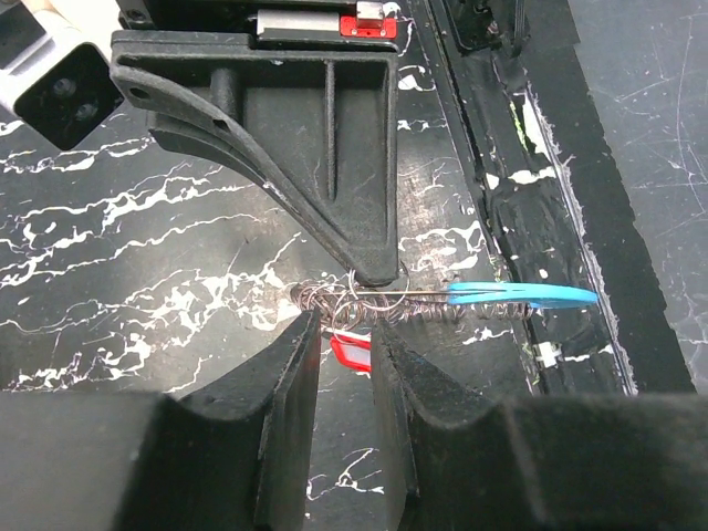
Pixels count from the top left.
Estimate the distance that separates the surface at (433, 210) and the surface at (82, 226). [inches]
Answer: Estimated: 12.5 inches.
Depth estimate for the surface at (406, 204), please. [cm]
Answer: I'd estimate 39.0 centimetres.
